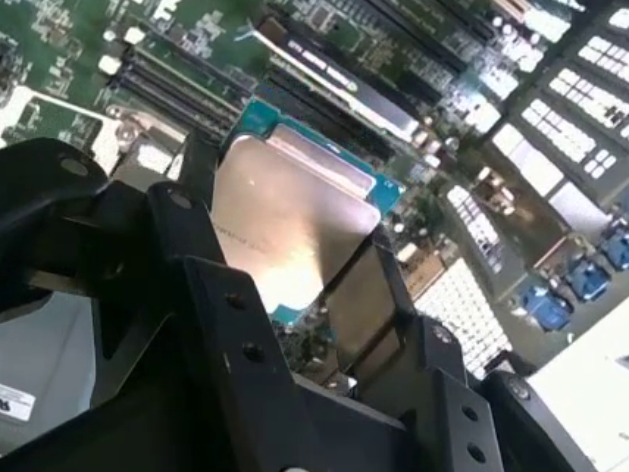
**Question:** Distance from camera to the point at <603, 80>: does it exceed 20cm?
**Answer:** Yes

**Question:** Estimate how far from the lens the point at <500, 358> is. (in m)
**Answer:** 0.276m

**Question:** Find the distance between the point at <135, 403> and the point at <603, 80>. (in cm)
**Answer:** 29.6cm

